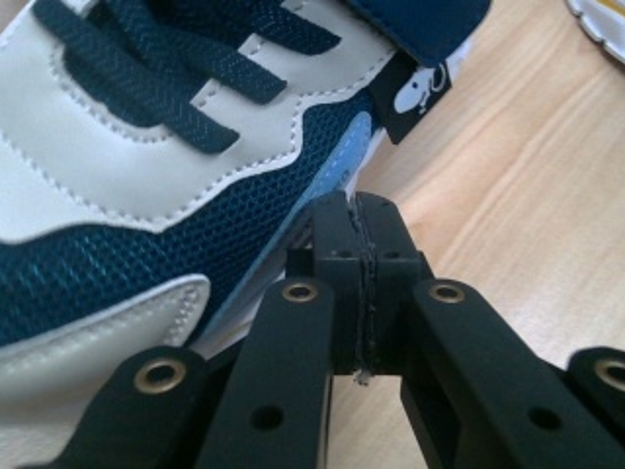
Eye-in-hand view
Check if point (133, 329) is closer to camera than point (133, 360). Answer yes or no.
no
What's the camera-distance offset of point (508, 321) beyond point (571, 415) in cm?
10 cm.
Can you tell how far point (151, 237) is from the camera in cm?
About 10 cm.
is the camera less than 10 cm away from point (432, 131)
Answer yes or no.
no
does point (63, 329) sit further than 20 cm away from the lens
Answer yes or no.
no
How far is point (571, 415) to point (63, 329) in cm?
Approximately 9 cm.
